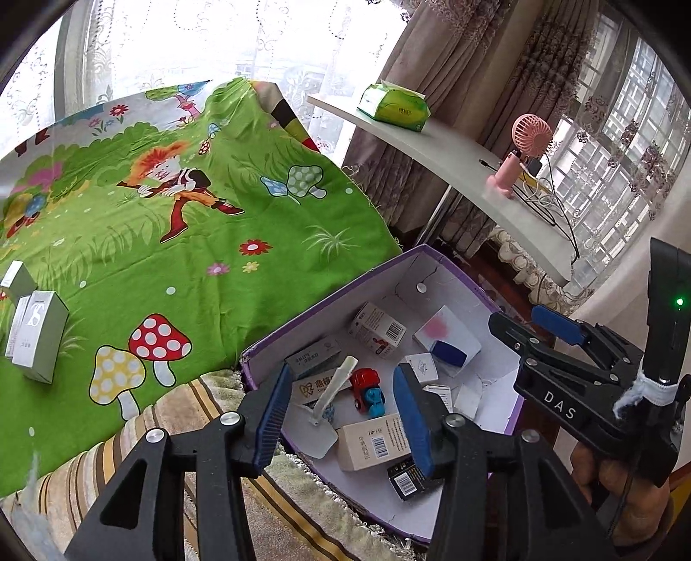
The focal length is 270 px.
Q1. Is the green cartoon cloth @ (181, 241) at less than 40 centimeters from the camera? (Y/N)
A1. Y

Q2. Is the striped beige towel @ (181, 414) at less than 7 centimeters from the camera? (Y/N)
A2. N

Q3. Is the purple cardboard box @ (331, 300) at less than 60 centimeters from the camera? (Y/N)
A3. Y

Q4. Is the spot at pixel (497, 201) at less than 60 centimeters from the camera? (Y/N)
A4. Y

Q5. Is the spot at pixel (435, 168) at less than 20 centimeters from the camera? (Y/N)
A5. N

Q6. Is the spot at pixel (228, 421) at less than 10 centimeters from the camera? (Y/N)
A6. Y

